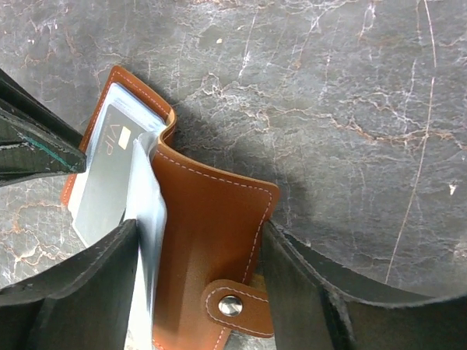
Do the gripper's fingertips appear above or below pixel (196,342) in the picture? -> above
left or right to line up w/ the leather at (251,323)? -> right
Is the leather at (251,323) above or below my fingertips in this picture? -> below
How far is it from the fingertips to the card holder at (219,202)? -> around 0.7 inches
